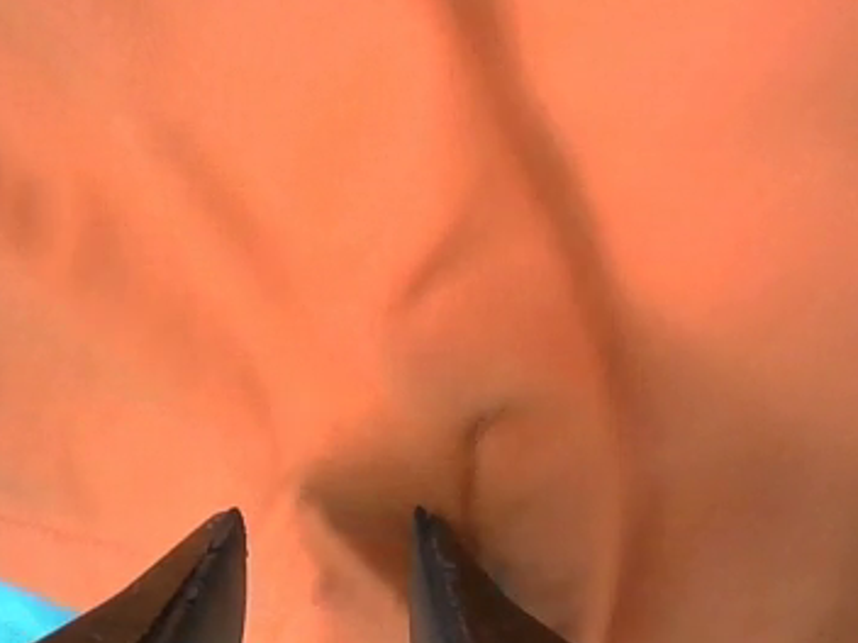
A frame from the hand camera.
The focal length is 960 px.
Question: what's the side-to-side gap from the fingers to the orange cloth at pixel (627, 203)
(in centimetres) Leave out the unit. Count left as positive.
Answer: -3.7

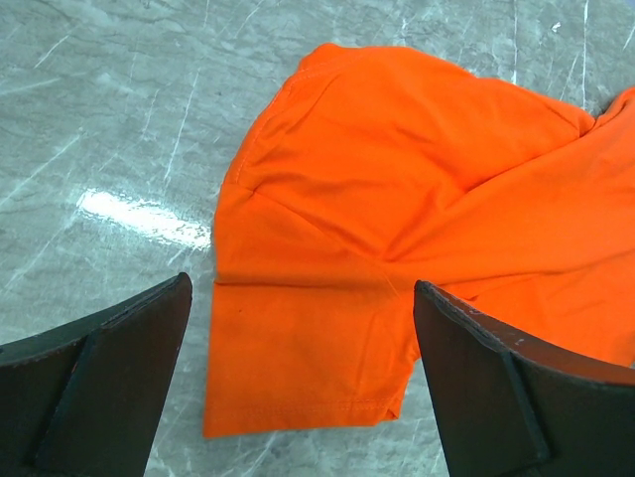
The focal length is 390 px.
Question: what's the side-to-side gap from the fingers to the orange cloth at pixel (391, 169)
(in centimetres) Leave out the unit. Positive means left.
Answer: -6.6

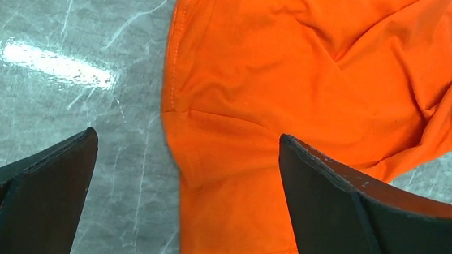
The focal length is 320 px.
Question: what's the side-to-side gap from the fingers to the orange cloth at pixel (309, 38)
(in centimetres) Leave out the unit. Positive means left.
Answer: -11.3

